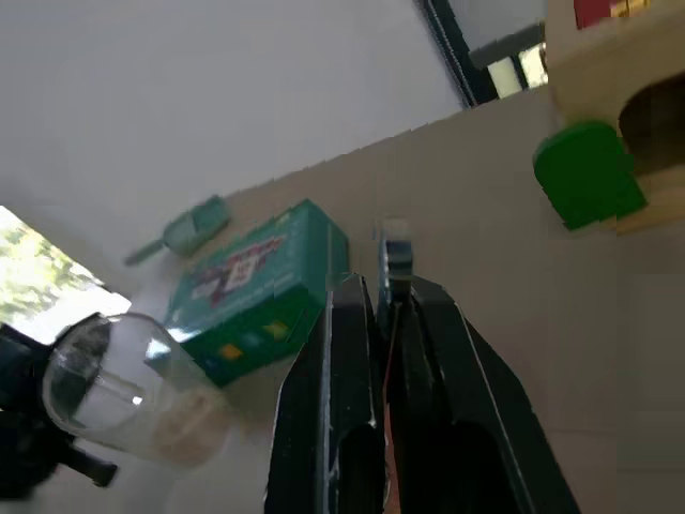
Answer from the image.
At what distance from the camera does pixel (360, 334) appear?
Approx. 6.9 cm.
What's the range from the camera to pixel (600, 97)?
Approx. 21.8 cm.
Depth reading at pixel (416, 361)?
Approx. 6.8 cm.
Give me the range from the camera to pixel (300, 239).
Approx. 36.7 cm.
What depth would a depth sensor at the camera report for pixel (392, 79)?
Approx. 67.3 cm.
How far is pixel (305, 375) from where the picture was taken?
Approx. 6.5 cm.
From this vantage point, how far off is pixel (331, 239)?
Approx. 40.6 cm.
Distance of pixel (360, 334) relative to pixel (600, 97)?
Approx. 22.2 cm.
